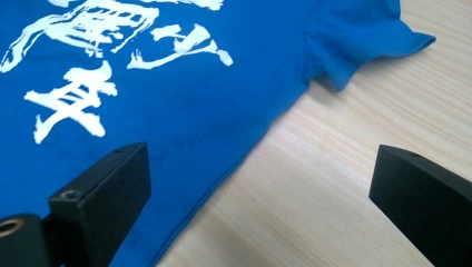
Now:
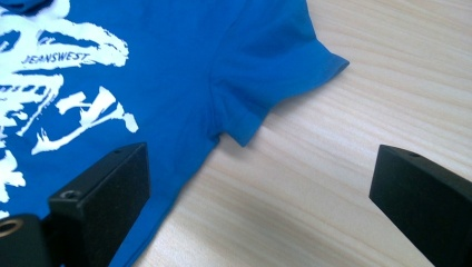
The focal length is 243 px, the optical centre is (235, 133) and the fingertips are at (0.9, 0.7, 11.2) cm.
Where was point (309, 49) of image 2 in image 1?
[393, 25]
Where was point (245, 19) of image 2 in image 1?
out of view
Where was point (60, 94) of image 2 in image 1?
[155, 23]
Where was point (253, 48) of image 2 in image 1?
[344, 14]
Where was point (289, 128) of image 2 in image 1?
[376, 88]
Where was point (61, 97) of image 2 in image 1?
[156, 26]
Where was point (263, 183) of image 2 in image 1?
[351, 130]
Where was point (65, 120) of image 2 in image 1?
[158, 46]
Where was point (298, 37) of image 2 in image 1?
[385, 13]
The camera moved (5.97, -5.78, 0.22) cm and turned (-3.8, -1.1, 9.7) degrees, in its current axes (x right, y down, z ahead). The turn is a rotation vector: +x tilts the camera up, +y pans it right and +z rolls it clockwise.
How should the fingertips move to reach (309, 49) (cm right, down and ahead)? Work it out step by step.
Same point in image 1: (393, 25)
Lens distortion: small
Without the rotation = (393, 25) rotated by (3.8, 1.1, -9.7) degrees = (383, -23)
Shift in x = 383 − 309 = 74 px
Pixels from centre = 383 − 235 = 148 px
Depth = (focal length × move right − pixels from centre × move ahead) / shift = (243 × 5.97 − 148 × 0.22) / 74 = (1450.71 − 32.56) / 74 = 1418.15 / 74 = 19.2 cm
Right of the camera = (x − centre x) × depth / focal length = (309 − 235) × 19.2 / 243 = 5.8 cm
Down from the camera = (y − centre y) × depth / focal length = (49 − 133) × 19.2 / 243 = -6.6 cm
From the fingertips = (right, down, depth) − fingertips = (5.8, -6.6, 19.2) − (0.9, 0.7, 11.2) = (4.9, -7.3, 8.0) cm
Would the fingertips close on that exact spot? no
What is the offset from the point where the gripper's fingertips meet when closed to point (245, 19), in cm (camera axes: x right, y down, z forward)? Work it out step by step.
Same point in image 1: out of view, so can't triangulate
Depth ≈ 19.2 cm
Right of the camera = (x − centre x) × depth / focal length = (245 − 235) × 19.2 / 243 = 0.8 cm
Down from the camera = (y − centre y) × depth / focal length = (19 − 133) × 19.2 / 243 = -9.0 cm
From the fingertips = (right, down, depth) − fingertips = (0.8, -9.0, 19.2) − (0.9, 0.7, 11.2) = (-0.1, -9.7, 8.0) cm
Would the fingertips close on that exact spot? no
